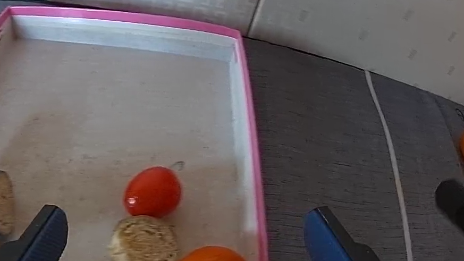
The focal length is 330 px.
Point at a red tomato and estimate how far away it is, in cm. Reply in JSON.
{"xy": [153, 193], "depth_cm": 15.8}
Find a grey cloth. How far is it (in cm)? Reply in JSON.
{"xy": [321, 139], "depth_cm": 22.4}
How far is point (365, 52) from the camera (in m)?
0.27
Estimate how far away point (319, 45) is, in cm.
27.9
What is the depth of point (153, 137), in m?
0.20
